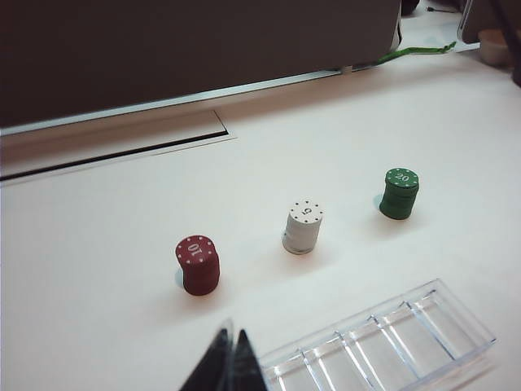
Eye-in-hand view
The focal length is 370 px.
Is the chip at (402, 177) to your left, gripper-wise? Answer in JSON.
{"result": false}
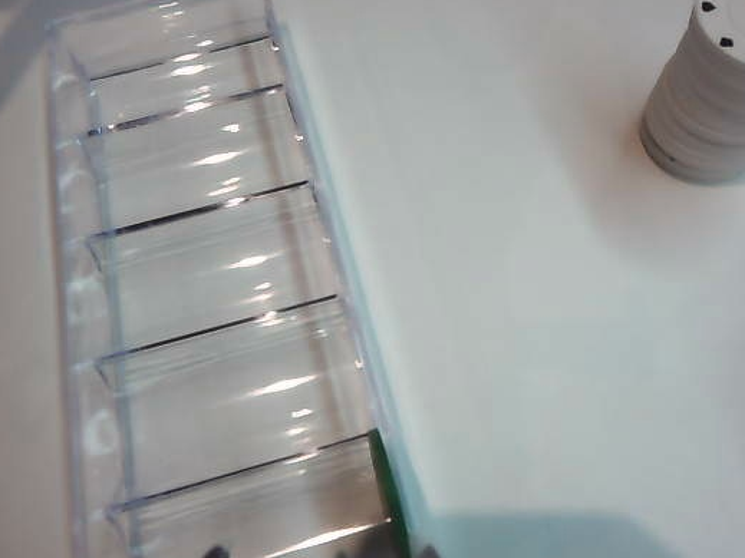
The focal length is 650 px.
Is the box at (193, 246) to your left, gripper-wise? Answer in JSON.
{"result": true}
